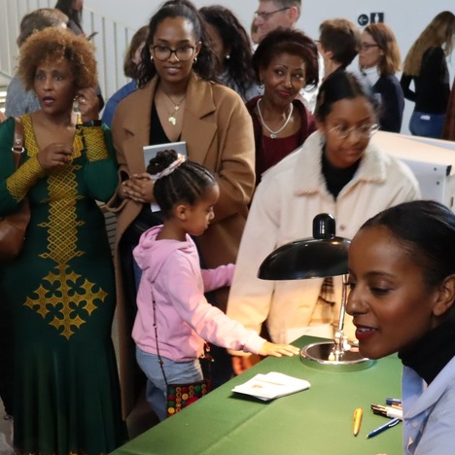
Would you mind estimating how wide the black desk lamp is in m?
0.25
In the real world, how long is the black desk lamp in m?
0.43
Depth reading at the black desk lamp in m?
3.60
